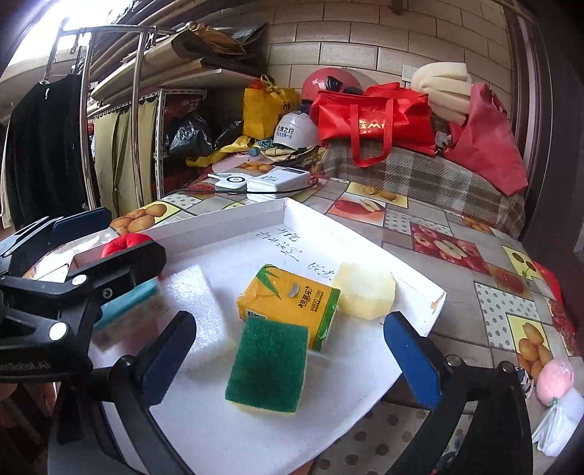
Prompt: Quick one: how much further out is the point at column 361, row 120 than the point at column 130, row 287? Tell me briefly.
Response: Around 50 cm, I think.

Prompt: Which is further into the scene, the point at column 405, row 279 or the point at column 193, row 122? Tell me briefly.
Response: The point at column 193, row 122 is the more distant one.

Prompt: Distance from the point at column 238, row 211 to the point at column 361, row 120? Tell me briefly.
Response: The distance is about 53 cm.

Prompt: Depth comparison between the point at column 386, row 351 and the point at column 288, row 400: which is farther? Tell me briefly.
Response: That would be the point at column 386, row 351.

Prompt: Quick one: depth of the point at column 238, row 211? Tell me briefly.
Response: Close to 28 cm.

